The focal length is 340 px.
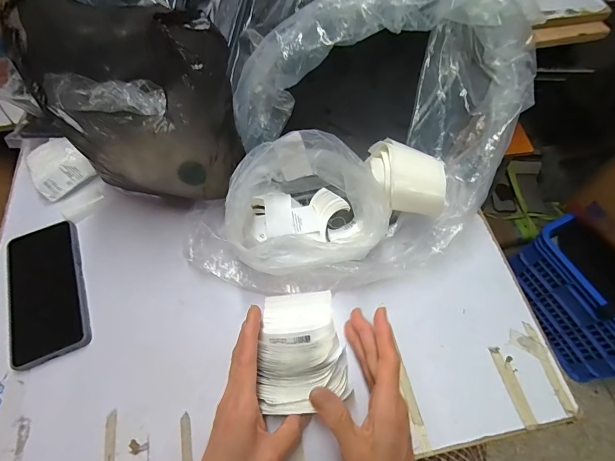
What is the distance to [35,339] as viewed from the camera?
14.50 inches

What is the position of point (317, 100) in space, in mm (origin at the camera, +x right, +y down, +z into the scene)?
(12, -159, 419)

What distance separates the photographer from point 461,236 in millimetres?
421

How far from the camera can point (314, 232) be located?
39.1cm

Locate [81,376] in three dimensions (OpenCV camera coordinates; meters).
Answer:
(-0.254, 0.165, 0.387)

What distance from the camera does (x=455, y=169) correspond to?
1.391 ft

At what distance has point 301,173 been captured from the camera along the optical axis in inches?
14.42

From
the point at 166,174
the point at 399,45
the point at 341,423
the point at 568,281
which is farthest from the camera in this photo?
the point at 568,281

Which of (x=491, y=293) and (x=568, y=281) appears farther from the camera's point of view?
(x=568, y=281)

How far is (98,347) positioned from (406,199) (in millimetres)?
383

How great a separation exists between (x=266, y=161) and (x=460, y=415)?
317mm

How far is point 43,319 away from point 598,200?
1.15 meters

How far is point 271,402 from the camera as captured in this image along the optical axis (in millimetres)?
321

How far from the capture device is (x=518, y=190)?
47.33 inches

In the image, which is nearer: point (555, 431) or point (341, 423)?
point (341, 423)

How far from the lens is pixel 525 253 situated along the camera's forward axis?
1.02m

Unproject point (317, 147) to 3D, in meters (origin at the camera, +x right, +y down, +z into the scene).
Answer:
(0.010, -0.085, 0.350)

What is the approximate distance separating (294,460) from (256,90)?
1.328 feet

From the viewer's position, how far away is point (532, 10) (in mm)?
595

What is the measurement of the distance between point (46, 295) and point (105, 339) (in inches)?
3.32

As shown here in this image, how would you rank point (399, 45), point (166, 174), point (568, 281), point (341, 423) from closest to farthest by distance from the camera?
point (341, 423) → point (166, 174) → point (399, 45) → point (568, 281)

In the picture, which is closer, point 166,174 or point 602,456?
point 166,174

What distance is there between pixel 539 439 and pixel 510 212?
0.68 m
